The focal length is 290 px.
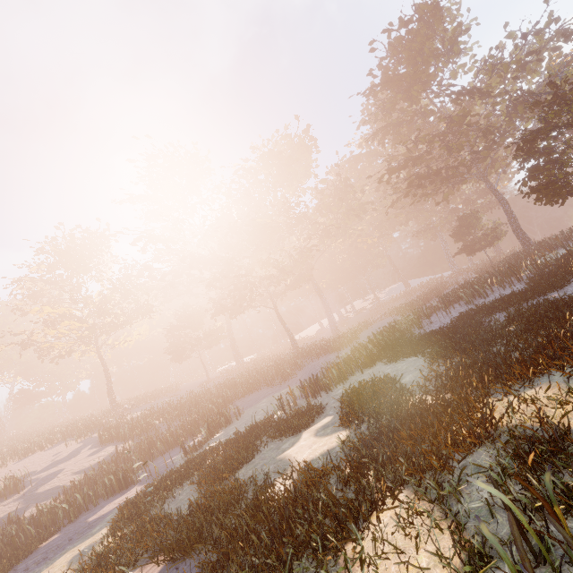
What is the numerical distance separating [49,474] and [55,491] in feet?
15.8

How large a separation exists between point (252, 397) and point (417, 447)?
2284 cm

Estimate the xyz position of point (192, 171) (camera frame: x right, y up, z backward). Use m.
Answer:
(-16.12, 19.83, -49.38)

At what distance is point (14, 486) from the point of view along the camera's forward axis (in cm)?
2188

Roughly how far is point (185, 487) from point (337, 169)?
2574 inches

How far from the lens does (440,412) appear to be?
20.2 feet

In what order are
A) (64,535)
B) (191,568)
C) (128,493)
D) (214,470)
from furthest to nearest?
(128,493) → (64,535) → (214,470) → (191,568)

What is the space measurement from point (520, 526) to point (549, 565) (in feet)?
1.22

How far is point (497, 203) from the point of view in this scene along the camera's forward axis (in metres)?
47.7

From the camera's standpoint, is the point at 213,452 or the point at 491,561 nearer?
the point at 491,561

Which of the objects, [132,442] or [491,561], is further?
[132,442]

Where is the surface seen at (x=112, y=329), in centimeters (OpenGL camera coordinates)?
(-2389, -596, -3931)

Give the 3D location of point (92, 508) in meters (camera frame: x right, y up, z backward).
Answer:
(-10.42, -11.91, -15.40)

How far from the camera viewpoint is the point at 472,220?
1394 inches

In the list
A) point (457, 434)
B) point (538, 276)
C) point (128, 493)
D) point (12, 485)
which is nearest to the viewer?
point (457, 434)

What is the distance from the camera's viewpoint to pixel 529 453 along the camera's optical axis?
421cm

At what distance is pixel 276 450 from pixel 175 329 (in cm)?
4047

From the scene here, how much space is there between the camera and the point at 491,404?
5871 mm

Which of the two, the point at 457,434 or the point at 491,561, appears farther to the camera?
the point at 457,434

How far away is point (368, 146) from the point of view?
49.8 meters

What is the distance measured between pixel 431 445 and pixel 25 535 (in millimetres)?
21539

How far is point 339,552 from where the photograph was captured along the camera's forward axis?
4.35m

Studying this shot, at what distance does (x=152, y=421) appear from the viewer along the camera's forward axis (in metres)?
30.0
